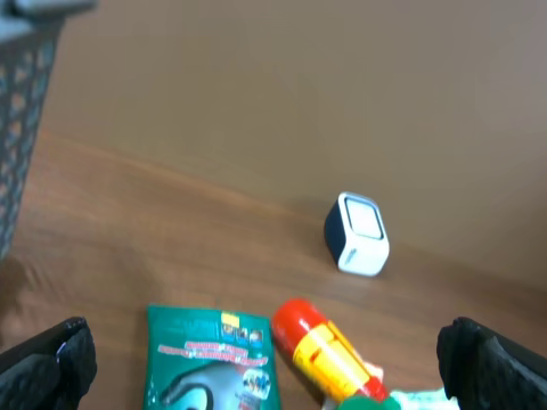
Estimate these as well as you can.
[INFO] the white barcode scanner at (356, 237) width, estimated: 0.104 m
[INFO] Euclidean distance the white barcode scanner at (356, 237) to the glove packet at (211, 368): 0.336 m
[INFO] shallower of the white barcode scanner at (356, 237) and the glove packet at (211, 368): The glove packet
